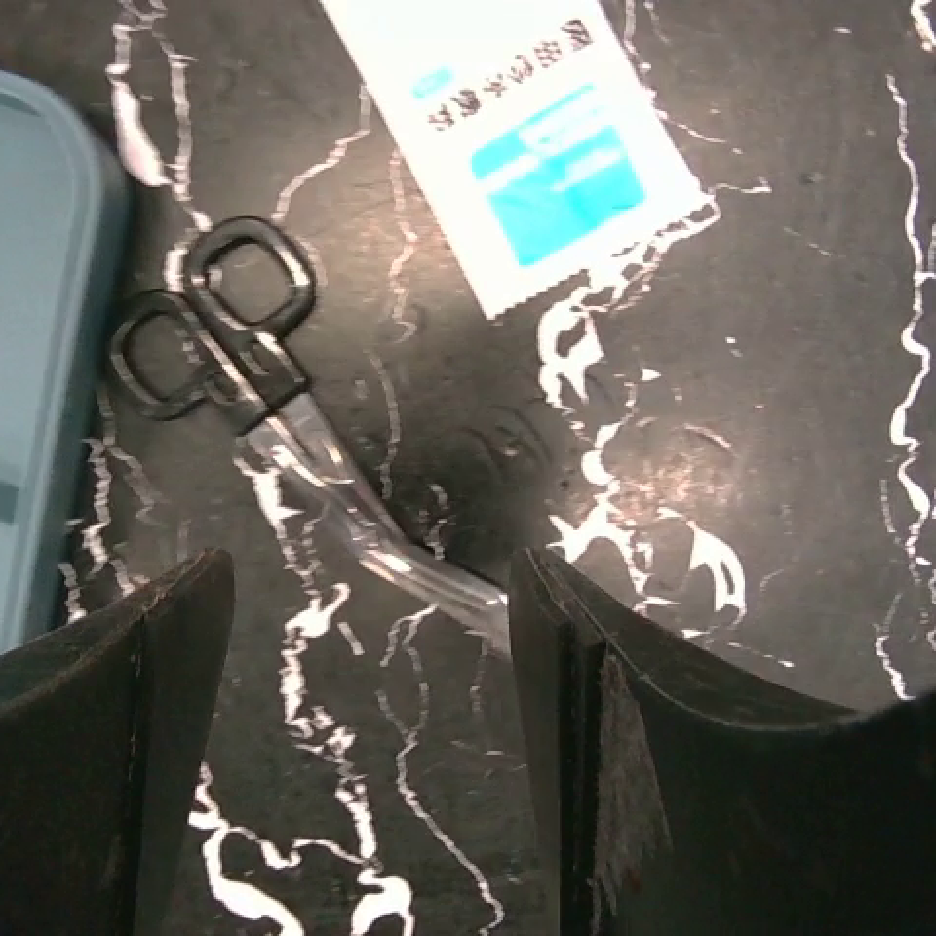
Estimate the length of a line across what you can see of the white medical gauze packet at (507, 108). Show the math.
True size ≈ 5.8 cm
Edges: (405, 162), (621, 48)
Size in pixels = √((621 − 405)² + (162 − 48)²) = 244 px
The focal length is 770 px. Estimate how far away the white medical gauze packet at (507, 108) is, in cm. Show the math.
Depth = focal length × true size / size in pixels = 770 × 5.8 / 244 = 18.3 cm
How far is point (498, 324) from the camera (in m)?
0.202
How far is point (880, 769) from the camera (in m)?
0.041
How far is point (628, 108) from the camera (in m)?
0.186
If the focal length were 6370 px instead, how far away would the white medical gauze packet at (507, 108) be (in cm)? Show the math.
Depth = focal length × true size / size in pixels = 6370 × 5.8 / 244 = 151.4 cm
